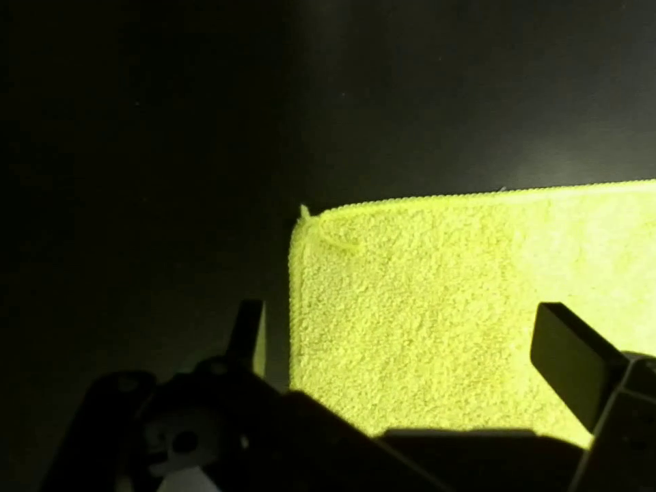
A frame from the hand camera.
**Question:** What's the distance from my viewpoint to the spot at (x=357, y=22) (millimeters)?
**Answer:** That's 220mm.

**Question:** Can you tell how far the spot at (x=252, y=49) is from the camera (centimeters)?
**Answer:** About 21.5cm from the camera.

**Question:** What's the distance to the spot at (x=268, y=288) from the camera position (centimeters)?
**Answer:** 23.0cm from the camera.

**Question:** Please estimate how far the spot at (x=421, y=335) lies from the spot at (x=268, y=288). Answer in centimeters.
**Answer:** My estimate is 7.7cm.

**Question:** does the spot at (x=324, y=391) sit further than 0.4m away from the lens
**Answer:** No

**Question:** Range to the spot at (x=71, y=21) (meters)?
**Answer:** That's 0.202m.

